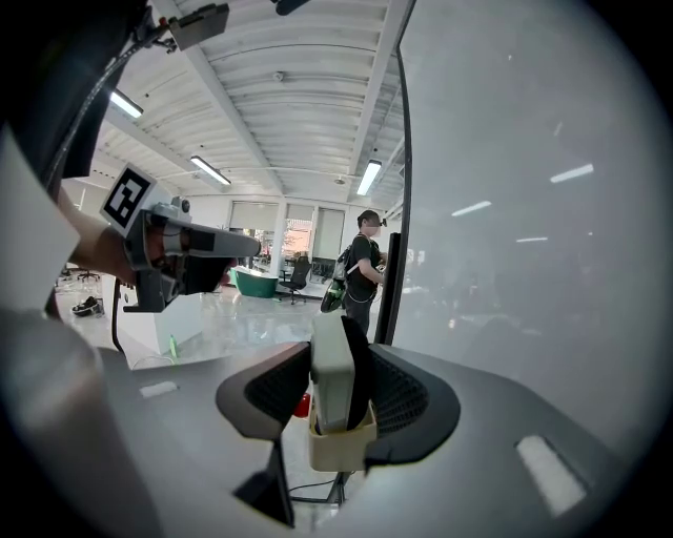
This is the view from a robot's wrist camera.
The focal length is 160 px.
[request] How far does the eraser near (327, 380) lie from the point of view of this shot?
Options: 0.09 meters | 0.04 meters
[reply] 0.09 meters
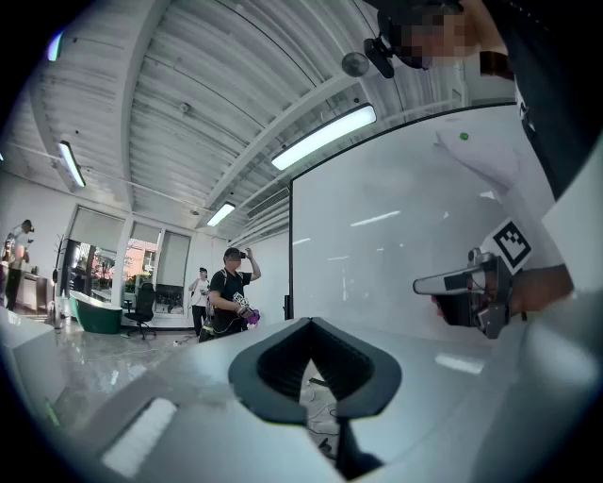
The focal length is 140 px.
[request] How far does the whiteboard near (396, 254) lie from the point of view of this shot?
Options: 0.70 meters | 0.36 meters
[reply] 0.36 meters
